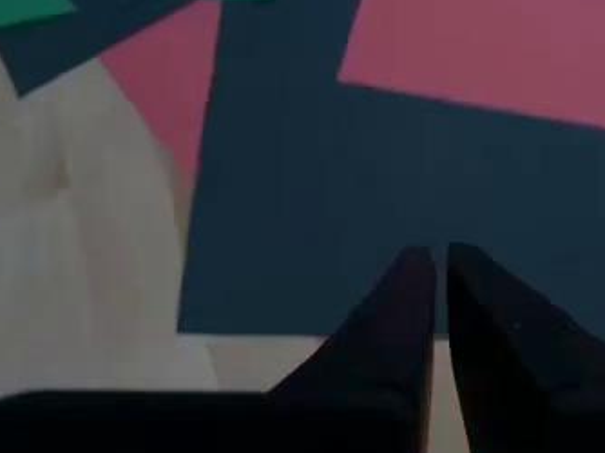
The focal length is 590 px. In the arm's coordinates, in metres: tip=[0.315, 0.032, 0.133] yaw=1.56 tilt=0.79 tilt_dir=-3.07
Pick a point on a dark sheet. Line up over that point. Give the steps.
Dark sheet: pixel (354, 173)
Spot straight below the gripper: (431, 354)
Error right in the image ≈ -0.032 m
Error up in the image ≈ 0.078 m
Image right, in the arm's axes = (cos(yaw), sin(yaw)) = (cos(1.56), sin(1.56)) = (0.011, 1.000)
Image up, in the arm's axes = (-sin(yaw), cos(yaw)) = (-1.000, 0.011)
Move = error right × image right + error up × image up = -0.032 × (0.011, 1.000) + 0.078 × (-1.000, 0.011) = (-0.078, -0.031) m
Target = tip + move = (0.315, 0.032) + (-0.078, -0.031) = (0.237, 0.001) m
Distance to move = √((-0.078)² + (-0.031)²) = 0.084 m
Lined up before the move (within 0.02 m)? 0.084 ≥ 0.02, so no
